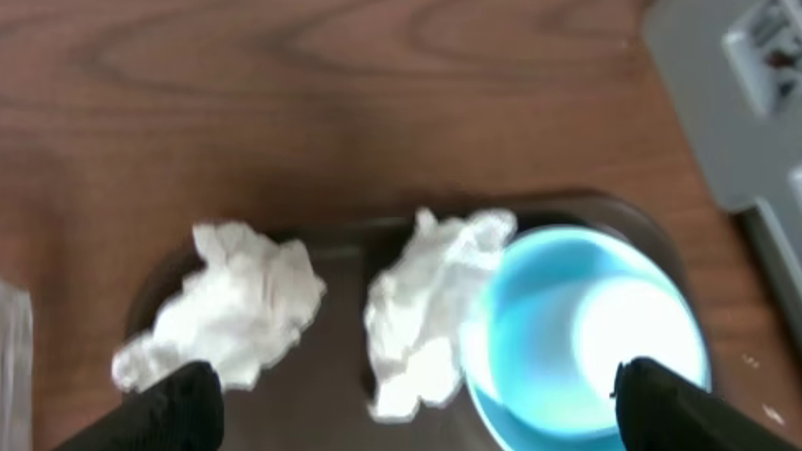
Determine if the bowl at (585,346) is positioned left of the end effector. No
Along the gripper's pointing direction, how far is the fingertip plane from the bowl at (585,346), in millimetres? Roughly 90 mm ahead of the tips.
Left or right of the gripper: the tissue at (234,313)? Hmm, left.
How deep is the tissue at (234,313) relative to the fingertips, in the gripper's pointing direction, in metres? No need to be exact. Around 0.12 m forward.
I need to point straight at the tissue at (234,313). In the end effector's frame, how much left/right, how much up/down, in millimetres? Move 80 mm left and 78 mm down.
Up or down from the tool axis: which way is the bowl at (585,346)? Move down.
